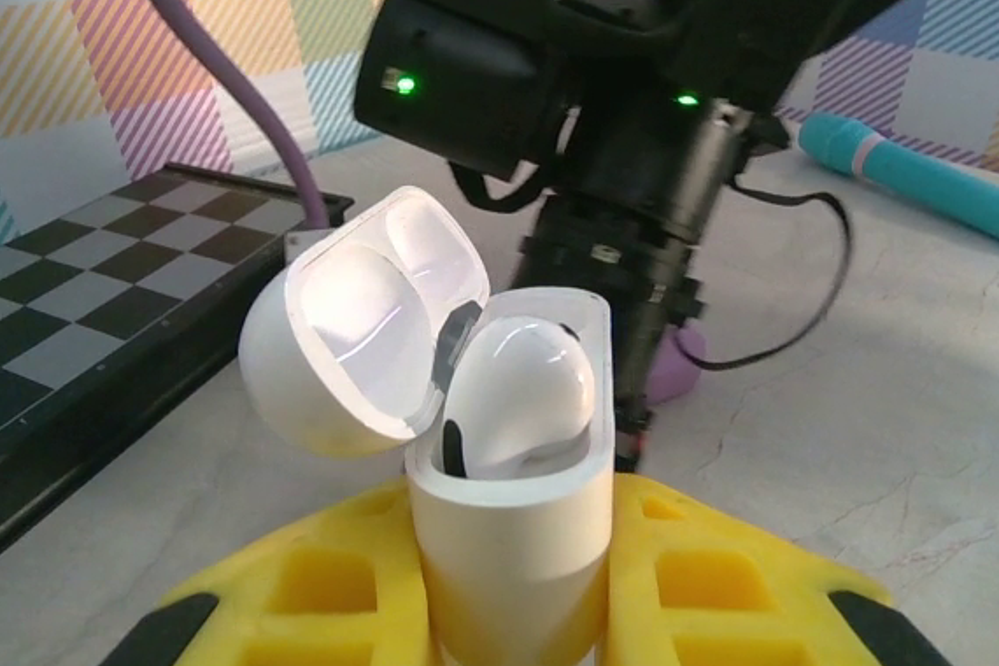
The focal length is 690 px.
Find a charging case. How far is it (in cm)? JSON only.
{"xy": [356, 335], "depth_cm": 7.1}
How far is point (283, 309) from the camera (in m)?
0.061
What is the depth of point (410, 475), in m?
0.065
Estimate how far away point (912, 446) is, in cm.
33.5
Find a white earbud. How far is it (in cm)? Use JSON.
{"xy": [523, 384], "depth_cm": 6.6}
